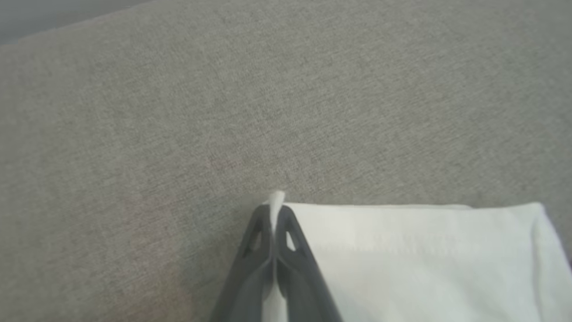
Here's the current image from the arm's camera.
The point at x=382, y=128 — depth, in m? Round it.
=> 0.14 meters
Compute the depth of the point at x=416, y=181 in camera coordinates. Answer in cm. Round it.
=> 14 centimeters
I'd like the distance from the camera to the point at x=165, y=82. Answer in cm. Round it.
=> 13 centimeters
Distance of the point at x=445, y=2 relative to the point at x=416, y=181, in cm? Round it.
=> 14 centimeters
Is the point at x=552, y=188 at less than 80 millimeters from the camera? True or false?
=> false
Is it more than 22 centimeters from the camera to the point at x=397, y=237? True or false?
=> false
